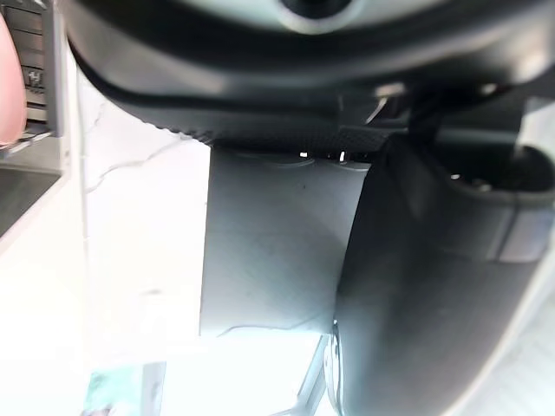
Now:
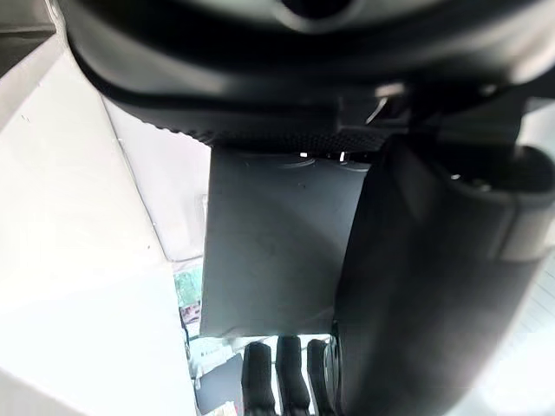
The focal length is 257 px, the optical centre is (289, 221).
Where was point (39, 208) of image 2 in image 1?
out of view
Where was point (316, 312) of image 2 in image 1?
moved
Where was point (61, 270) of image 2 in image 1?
out of view
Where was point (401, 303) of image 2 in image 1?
on the gripper
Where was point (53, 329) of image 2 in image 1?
out of view
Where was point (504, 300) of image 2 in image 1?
on the gripper
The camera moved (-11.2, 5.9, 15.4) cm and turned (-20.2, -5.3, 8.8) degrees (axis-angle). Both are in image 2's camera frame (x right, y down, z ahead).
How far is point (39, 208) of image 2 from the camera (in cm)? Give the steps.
Match in image 1: out of view, so can't triangulate
Depth by eye ≈ 22.7 cm
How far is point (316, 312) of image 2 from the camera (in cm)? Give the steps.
Match in image 1: it moved, so can't triangulate
Depth by eye ≈ 8.9 cm
